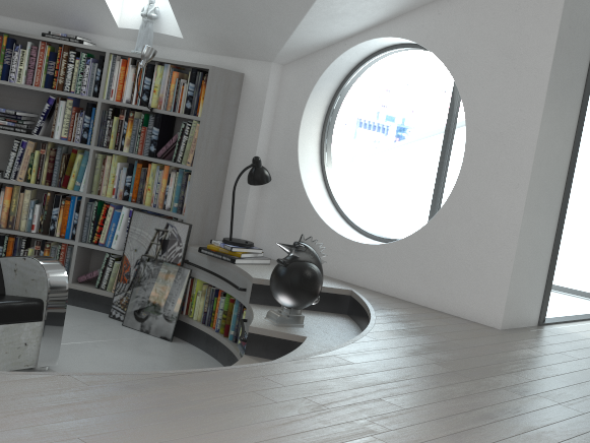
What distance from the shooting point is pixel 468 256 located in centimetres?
578

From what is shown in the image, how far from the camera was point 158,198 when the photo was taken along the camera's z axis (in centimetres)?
714

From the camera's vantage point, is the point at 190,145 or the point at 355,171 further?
the point at 355,171

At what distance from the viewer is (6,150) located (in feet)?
24.7

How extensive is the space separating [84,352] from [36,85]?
7.58 ft

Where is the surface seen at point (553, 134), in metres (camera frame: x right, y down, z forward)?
(1.66, -0.56, 5.64)

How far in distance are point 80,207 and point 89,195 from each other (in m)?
0.12

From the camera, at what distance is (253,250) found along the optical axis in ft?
21.5

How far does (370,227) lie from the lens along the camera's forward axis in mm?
26501

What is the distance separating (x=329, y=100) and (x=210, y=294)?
5.68 ft

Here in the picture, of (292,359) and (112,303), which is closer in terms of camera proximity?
(292,359)

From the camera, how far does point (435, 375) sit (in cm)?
418

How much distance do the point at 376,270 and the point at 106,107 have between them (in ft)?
8.64

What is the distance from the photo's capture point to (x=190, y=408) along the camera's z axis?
3.16 metres

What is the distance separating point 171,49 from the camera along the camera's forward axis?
24.3 ft

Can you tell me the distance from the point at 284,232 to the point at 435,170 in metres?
19.5

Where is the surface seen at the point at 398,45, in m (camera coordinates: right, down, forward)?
(0.76, -1.29, 6.55)

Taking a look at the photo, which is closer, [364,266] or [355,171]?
[364,266]

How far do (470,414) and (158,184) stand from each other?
13.3 ft

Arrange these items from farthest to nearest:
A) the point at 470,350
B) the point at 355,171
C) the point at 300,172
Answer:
the point at 355,171
the point at 300,172
the point at 470,350

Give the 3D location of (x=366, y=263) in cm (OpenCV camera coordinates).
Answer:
(50, 30, 634)

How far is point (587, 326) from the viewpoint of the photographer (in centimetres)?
631

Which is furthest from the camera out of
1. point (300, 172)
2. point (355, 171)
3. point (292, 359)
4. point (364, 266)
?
point (355, 171)
